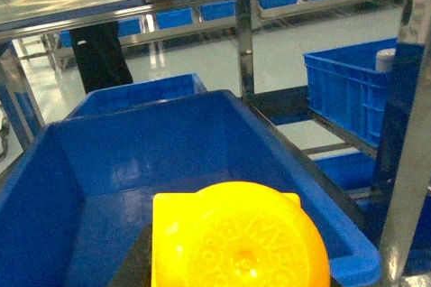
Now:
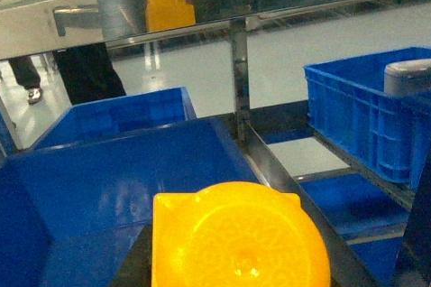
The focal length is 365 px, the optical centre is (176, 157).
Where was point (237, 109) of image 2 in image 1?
[243, 95]
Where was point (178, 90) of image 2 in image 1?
[190, 76]
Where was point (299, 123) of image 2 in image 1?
[300, 106]
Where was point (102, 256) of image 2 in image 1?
[130, 211]
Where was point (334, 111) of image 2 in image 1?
[331, 92]
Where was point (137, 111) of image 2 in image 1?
[152, 96]
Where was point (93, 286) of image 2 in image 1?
[125, 232]
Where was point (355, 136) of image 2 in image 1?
[349, 112]
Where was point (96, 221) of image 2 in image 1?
[122, 183]
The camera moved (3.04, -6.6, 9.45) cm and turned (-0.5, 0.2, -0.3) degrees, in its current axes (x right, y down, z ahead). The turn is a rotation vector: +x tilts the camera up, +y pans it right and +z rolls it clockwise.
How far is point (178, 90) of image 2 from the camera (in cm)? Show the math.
Match in image 1: (190, 76)
Lens distortion: small
Without the rotation = (190, 76) rotated by (0.5, -0.2, 0.3) degrees = (189, 73)
Parallax in y = 73 - 90 = -17 px
Pixels from centre = 73 - 157 = -84 px
Depth = (focal length × move down - pixels from centre × move ahead) / parallax = (365 × (-6.6) - (-84) × 9.45) / (-17) = (-2409 - (-793.8)) / (-17) = -1615.2 / (-17) = 95.0 cm
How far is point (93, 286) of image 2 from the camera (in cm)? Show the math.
Match in image 1: (125, 232)
Lens distortion: small
Without the rotation = (125, 232) rotated by (0.5, -0.2, 0.3) degrees = (123, 228)
Parallax in y = 228 - 286 = -58 px
Pixels from centre = 228 - 157 = 71 px
Depth = (focal length × move down - pixels from centre × move ahead) / parallax = (365 × (-6.6) - 71 × 9.45) / (-58) = (-2409 - 670.95) / (-58) = -3079.95 / (-58) = 53.1 cm
